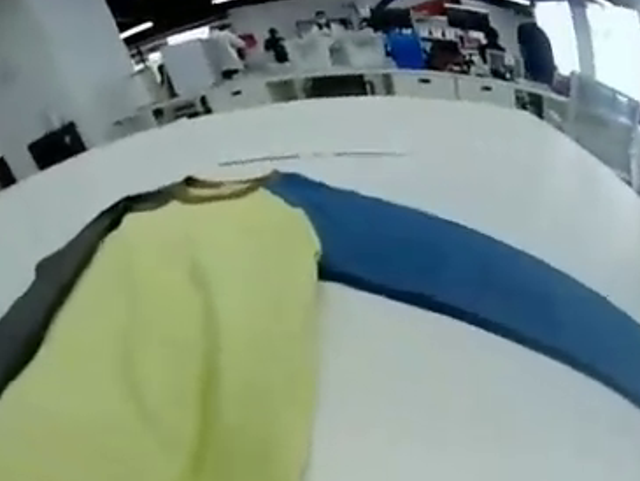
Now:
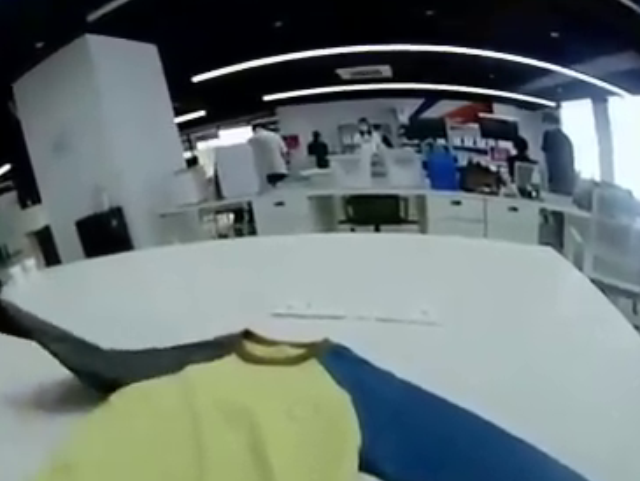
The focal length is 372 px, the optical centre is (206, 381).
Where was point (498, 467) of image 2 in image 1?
[500, 275]
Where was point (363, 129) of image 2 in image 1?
[321, 21]
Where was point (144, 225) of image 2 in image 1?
[99, 135]
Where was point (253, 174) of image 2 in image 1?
[205, 68]
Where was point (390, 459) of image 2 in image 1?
[359, 266]
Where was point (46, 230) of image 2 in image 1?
[1, 162]
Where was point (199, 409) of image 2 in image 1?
[134, 256]
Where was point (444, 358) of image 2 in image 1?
[415, 181]
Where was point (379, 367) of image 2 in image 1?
[339, 188]
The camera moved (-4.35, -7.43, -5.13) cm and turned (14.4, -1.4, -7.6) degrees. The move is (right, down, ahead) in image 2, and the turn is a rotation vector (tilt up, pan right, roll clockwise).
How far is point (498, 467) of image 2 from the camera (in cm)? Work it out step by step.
Same point in image 1: (500, 275)
Lens distortion: too large to triangulate
Depth ≈ 25.1 cm
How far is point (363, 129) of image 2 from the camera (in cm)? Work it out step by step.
Same point in image 1: (321, 21)
Lens distortion: too large to triangulate
Depth ≈ 509.0 cm
